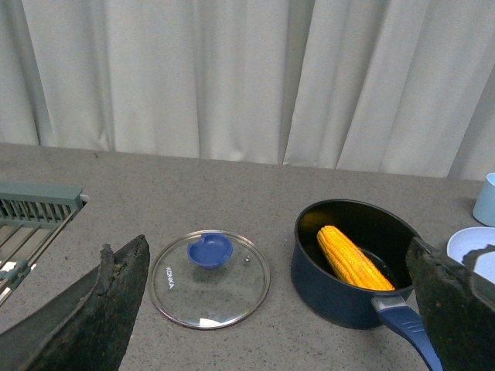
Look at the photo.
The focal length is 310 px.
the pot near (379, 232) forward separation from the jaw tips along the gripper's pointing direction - 290 millimetres
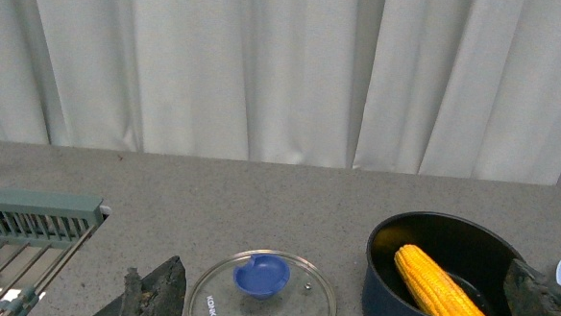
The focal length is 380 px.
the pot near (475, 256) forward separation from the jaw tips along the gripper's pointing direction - 285 millimetres
